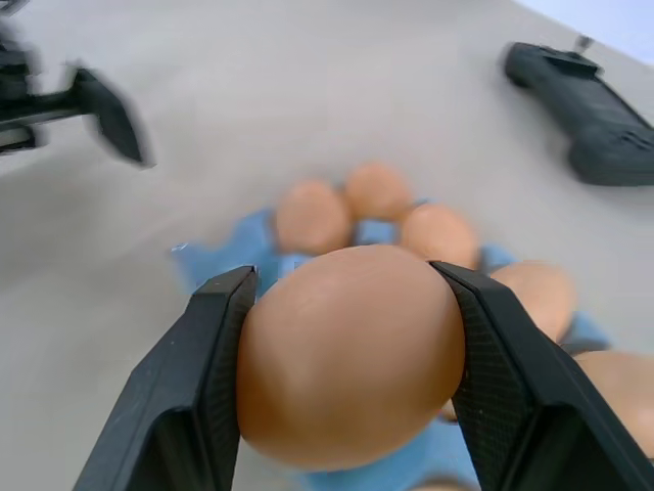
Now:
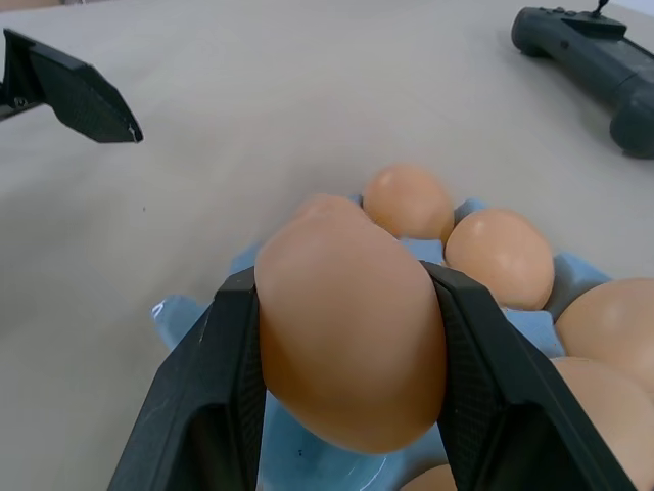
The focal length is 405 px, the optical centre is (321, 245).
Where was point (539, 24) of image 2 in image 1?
[525, 58]
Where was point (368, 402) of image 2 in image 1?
moved
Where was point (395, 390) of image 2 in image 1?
moved
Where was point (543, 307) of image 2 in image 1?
hidden
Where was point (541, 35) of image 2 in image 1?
[524, 68]
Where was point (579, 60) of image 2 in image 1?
[552, 94]
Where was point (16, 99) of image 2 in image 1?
moved
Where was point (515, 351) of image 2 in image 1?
on the gripper
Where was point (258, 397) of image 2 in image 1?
on the gripper
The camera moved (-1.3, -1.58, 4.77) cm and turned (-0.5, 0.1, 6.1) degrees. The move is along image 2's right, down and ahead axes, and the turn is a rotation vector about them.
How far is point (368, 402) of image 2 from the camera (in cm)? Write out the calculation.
Match in image 1: it moved, so can't triangulate
Depth ≈ 6.9 cm
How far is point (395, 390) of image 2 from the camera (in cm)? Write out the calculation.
Match in image 1: it moved, so can't triangulate
Depth ≈ 6.9 cm
